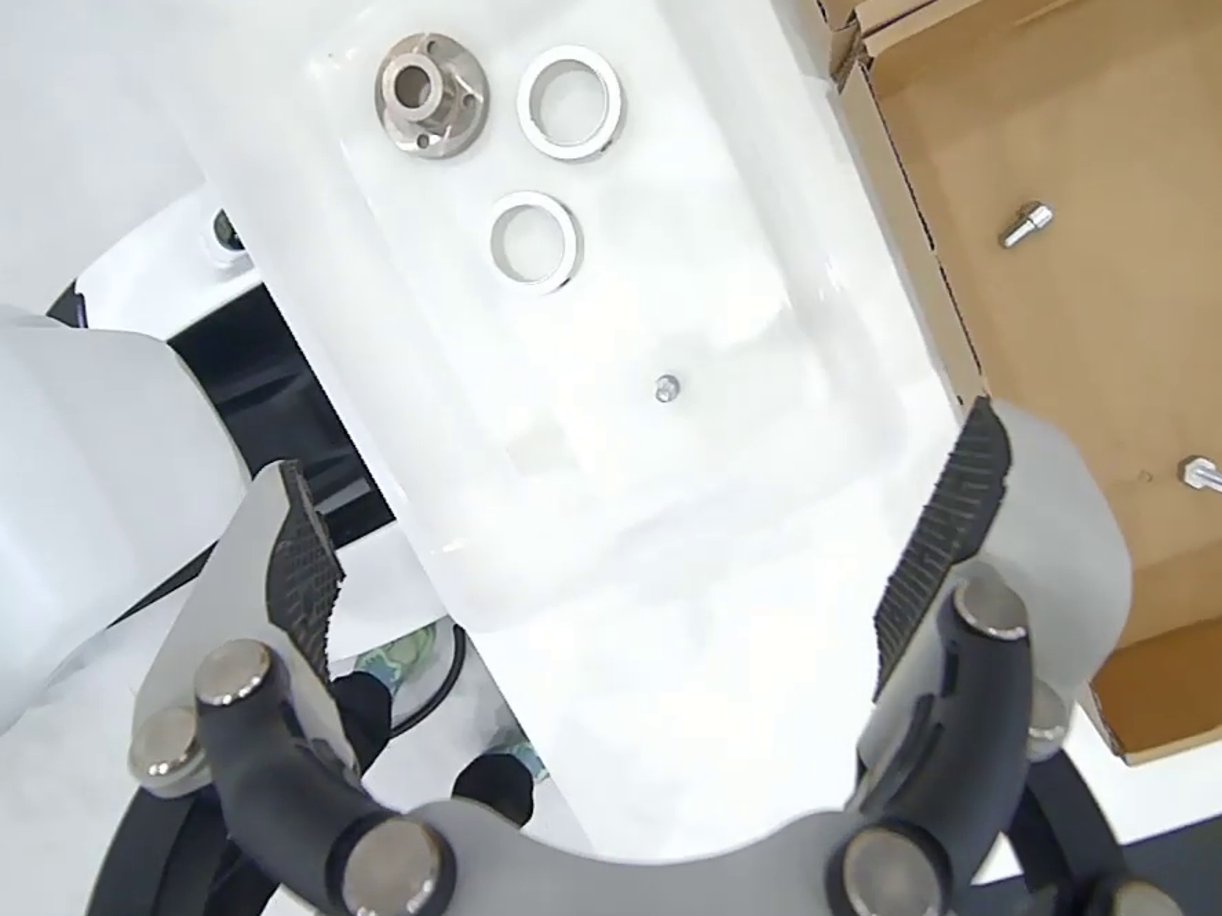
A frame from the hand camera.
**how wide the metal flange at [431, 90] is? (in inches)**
~2.0 in

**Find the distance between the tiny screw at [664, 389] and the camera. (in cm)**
~33.6 cm

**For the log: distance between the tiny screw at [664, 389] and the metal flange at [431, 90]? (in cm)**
~17.4 cm

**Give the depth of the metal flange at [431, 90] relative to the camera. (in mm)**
~297 mm

